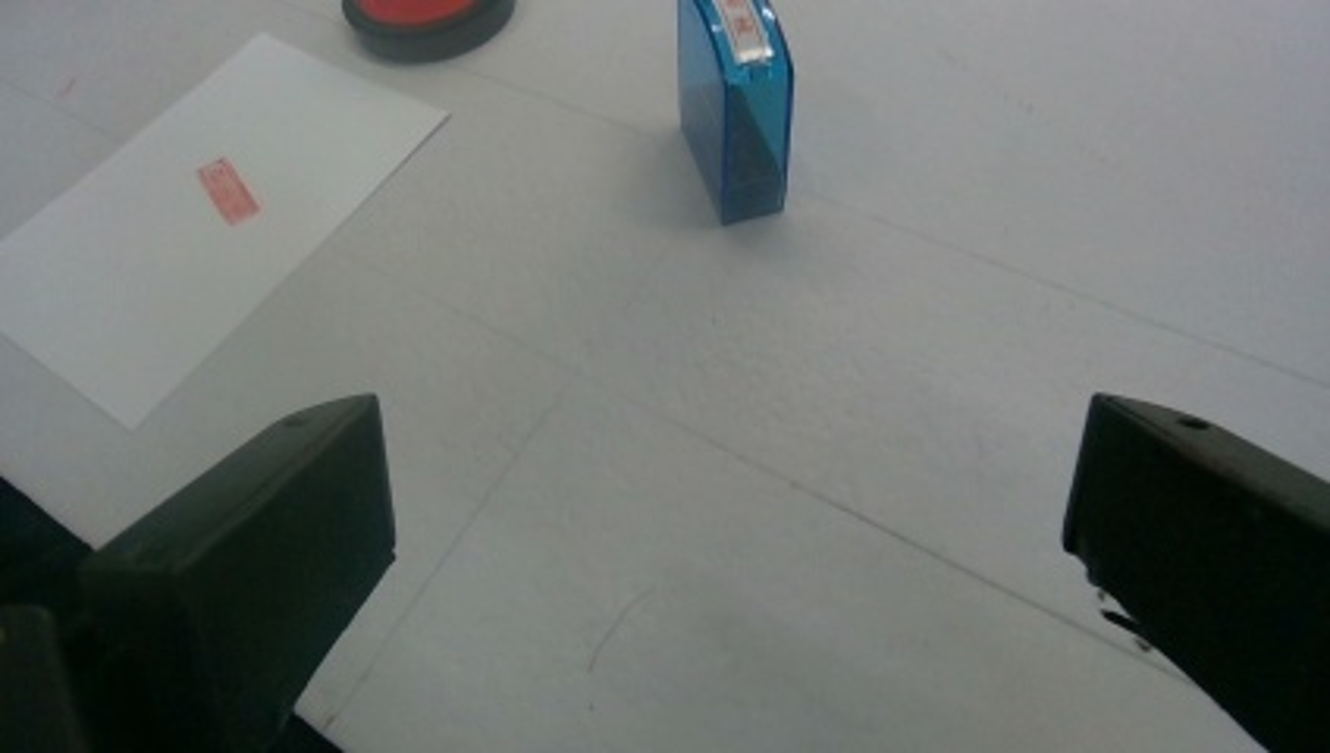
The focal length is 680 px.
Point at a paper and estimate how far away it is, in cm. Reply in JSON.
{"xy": [155, 255], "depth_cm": 23.3}
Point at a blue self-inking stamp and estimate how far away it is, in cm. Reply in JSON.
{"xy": [735, 70], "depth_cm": 17.5}
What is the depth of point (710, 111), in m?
0.197
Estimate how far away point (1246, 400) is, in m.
0.179
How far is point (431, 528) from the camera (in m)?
0.180
